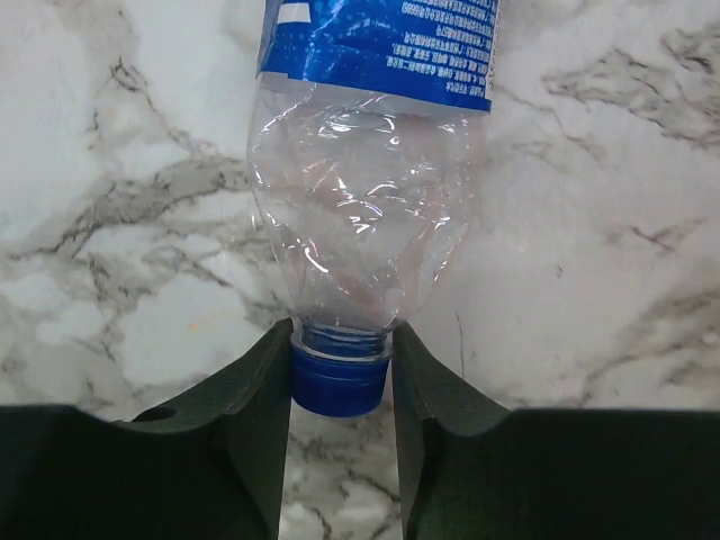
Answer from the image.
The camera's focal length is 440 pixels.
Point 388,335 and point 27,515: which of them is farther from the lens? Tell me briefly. The more distant is point 388,335.
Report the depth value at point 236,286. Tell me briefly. Point 236,286 sits about 16.2 cm away.
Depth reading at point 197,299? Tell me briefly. About 16.3 cm.
